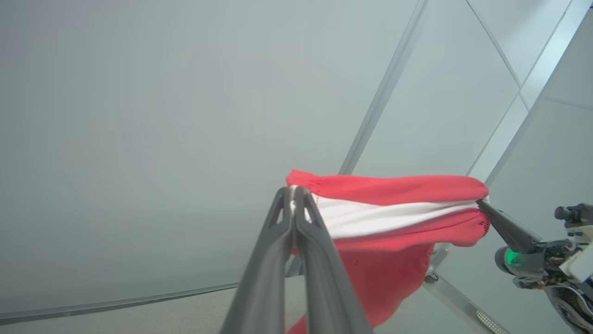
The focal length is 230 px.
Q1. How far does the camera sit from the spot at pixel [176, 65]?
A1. 15.5 inches

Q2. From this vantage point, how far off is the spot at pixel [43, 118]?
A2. 13.2 inches

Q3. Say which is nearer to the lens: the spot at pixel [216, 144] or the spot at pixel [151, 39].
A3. the spot at pixel [151, 39]

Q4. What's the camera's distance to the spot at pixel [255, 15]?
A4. 16.3 inches

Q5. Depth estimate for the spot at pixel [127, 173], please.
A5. 16.9 inches

